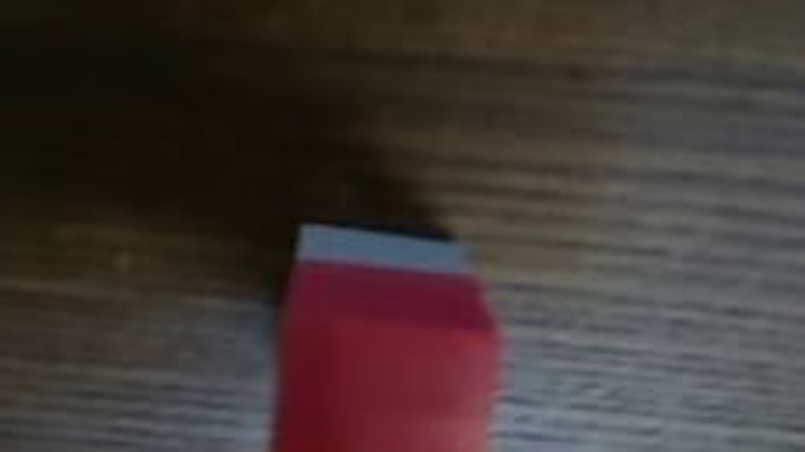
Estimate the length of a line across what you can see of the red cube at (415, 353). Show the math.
True size ≈ 2.6 cm
Opposite edges: (280, 341), (503, 361)
Size in the image = √((503 − 280)² + (361 − 341)²) = 224 px
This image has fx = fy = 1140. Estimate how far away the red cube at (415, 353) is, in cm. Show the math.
Distance from the camera = focal length × true size ÷ size in the image = 1140 × 2.6 ÷ 224 = 13.2 cm
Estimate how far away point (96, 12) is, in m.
0.177
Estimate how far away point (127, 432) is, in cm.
18.8
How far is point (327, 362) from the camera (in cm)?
13.3
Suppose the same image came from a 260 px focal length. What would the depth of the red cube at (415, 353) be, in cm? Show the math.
Distance from the camera = focal length × true size ÷ size in the image = 260 × 2.6 ÷ 224 = 3.0 cm
